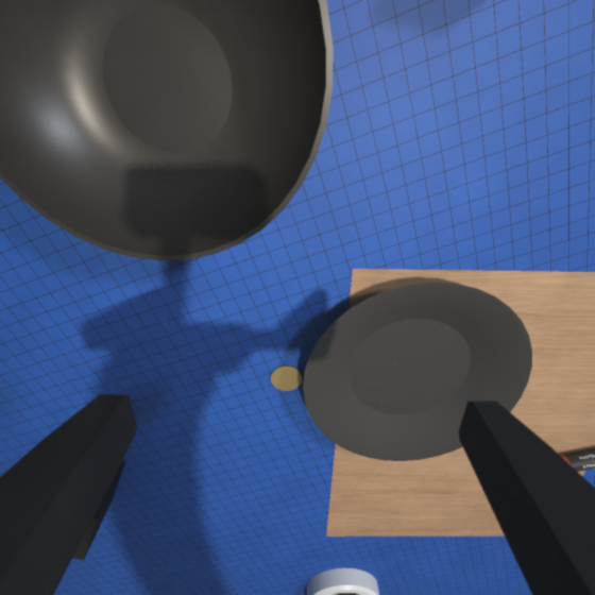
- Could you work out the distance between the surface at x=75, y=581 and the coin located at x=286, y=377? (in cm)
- 41.6 centimetres
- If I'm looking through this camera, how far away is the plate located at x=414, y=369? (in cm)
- 28.6 centimetres
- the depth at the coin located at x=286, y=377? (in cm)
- 29.1 centimetres
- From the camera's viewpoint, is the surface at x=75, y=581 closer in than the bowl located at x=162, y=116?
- no
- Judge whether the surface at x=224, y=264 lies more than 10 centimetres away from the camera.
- yes
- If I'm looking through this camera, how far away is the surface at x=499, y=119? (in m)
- 0.208 metres
